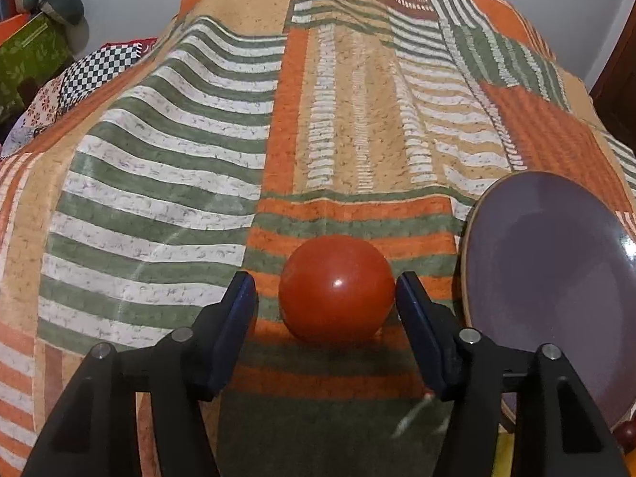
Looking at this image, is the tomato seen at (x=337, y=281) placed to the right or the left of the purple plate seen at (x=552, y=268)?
Left
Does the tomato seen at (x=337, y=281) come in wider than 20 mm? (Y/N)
Y
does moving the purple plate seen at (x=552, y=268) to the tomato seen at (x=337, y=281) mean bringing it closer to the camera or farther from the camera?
Closer
